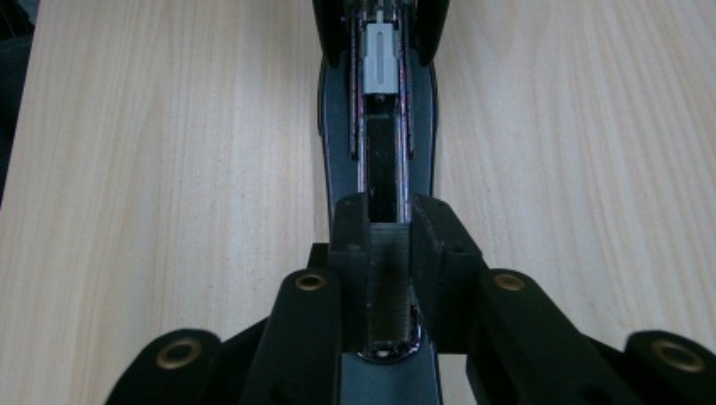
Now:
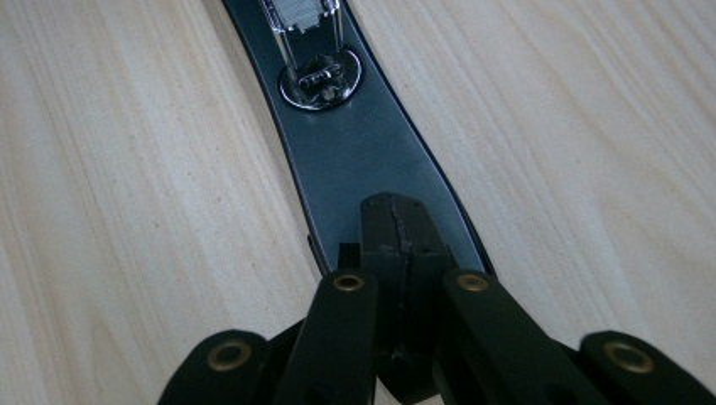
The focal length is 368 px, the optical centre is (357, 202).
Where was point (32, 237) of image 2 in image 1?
[101, 335]
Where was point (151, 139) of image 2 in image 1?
[225, 294]
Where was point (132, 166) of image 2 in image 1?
[201, 311]
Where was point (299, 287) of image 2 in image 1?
out of view
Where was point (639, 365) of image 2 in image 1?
on the gripper
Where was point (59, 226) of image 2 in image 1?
[124, 337]
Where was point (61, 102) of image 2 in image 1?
[169, 227]
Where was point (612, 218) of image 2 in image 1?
out of view
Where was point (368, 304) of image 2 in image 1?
on the gripper
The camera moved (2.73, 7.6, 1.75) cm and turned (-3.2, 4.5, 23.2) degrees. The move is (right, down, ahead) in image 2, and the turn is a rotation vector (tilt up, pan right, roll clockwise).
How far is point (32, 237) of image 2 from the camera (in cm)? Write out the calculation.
Same point in image 1: (101, 335)
Lens distortion: small
With the camera's turn undone = (101, 335) rotated by (3.2, -4.5, -23.2) degrees = (137, 416)
Disparity in y = 416 − 237 = 179 px
Pixels from centre = 416 − 202 = 214 px
Depth = (focal length × move down − pixels from centre × move ahead) / disparity = (368 × 7.6 − 214 × 1.75) / 179 = (2796.8 − 374.5) / 179 = 2422.3 / 179 = 13.5 cm
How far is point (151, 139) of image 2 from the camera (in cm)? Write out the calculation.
Same point in image 1: (225, 294)
Lens distortion: small
With the camera's turn undone = (225, 294) rotated by (3.2, -4.5, -23.2) degrees = (239, 326)
Disparity in y = 326 − 139 = 187 px
Pixels from centre = 326 − 202 = 124 px
Depth = (focal length × move down − pixels from centre × move ahead) / disparity = (368 × 7.6 − 124 × 1.75) / 187 = (2796.8 − 217) / 187 = 2579.8 / 187 = 13.8 cm
